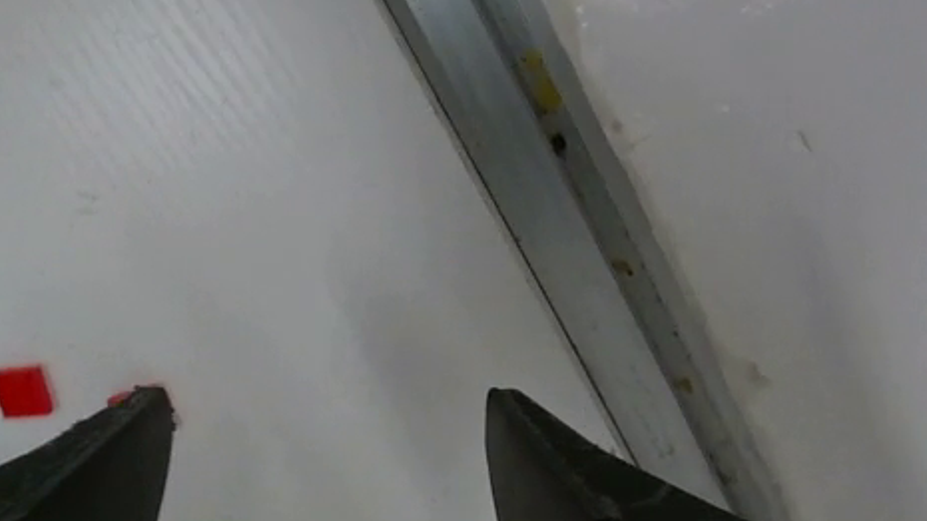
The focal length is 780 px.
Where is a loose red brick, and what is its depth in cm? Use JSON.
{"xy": [20, 394], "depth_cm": 24.2}
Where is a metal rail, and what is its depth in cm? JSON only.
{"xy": [547, 172], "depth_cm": 20.3}
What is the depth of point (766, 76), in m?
0.185
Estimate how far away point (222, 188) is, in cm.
21.2
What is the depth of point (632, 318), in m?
0.214
